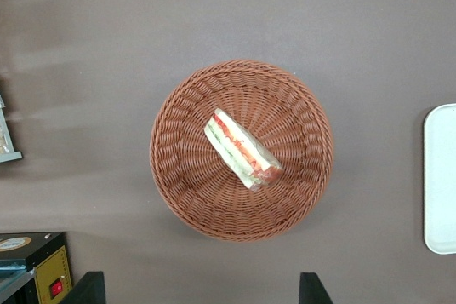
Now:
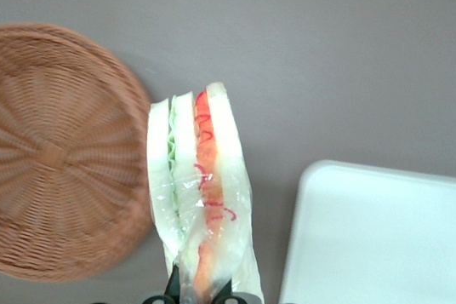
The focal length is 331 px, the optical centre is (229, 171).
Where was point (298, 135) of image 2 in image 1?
[415, 92]
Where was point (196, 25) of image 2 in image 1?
[324, 31]
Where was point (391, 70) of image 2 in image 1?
out of view
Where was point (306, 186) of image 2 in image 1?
[429, 128]
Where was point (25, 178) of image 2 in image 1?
[222, 173]
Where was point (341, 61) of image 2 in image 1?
[439, 28]
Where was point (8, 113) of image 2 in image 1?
[202, 130]
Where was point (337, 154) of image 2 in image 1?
[448, 98]
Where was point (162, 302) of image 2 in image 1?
on the gripper
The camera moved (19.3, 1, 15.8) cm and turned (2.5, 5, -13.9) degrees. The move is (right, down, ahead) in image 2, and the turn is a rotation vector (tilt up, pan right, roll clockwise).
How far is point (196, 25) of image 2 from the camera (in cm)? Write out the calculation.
In image 1: (324, 31)
Lens distortion: small
Corrected for the turn = (324, 31) rotated by (-2.5, -5, 13.9) degrees = (320, 73)
Parallax in x = 320 - 196 = 124 px
Pixels from centre = 320 - 229 = 91 px
Depth = (focal length * move right - pixels from centre * move ahead) / parallax = (331 * 19.3 - 91 * 15.8) / 124 = (6388.3 - 1437.8) / 124 = 4950.5 / 124 = 39.9 cm
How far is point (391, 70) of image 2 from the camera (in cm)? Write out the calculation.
In image 1: out of view, so can't triangulate
Depth by eye: about 39.8 cm
